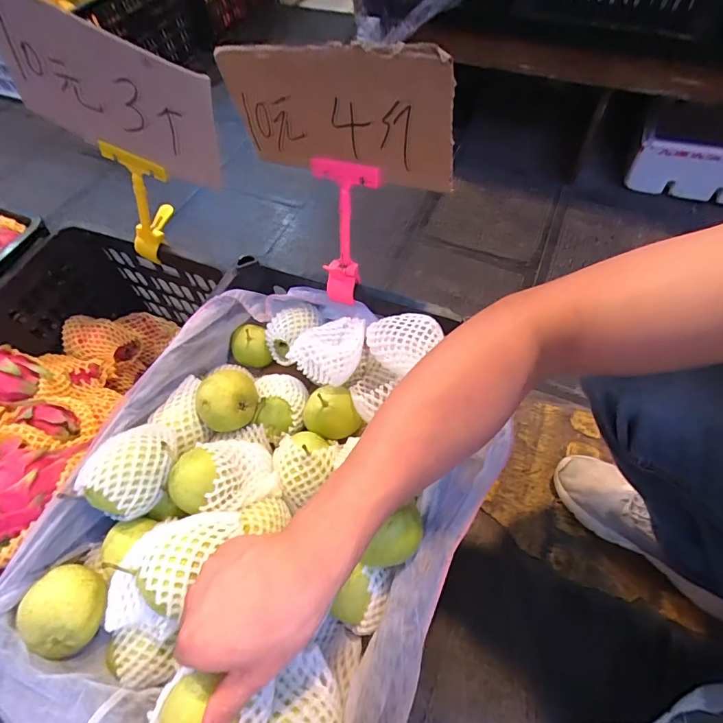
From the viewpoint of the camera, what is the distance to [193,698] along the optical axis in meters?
0.284

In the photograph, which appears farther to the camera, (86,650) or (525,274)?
(525,274)

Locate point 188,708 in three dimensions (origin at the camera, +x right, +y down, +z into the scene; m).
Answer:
(-0.118, 0.237, 0.280)

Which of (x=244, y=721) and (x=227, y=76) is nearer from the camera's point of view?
(x=244, y=721)

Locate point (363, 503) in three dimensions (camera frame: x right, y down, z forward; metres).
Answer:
(0.002, 0.095, 0.277)

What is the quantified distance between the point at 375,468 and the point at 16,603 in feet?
1.163

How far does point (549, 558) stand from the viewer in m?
0.610

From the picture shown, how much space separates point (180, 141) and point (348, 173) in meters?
0.195

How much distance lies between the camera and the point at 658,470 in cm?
33.7

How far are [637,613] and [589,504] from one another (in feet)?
0.506

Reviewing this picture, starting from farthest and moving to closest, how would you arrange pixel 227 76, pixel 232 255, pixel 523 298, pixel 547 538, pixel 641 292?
pixel 232 255 → pixel 547 538 → pixel 227 76 → pixel 523 298 → pixel 641 292

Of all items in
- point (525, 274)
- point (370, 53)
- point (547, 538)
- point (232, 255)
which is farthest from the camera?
point (232, 255)

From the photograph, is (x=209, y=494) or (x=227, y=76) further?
(x=227, y=76)

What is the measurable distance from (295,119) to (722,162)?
100.5 cm

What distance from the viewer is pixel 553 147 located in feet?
3.267

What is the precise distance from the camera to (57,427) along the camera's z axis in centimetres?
54.6

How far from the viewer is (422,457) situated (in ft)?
0.957

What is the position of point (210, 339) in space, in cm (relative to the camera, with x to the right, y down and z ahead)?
(-19.3, -2.8, 52.5)

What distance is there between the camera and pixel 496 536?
2.065 feet

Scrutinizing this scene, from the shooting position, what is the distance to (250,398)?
0.469 m

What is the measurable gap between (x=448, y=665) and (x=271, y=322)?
1.694 feet

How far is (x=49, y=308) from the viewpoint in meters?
0.690

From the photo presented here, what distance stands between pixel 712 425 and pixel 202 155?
21.90 inches
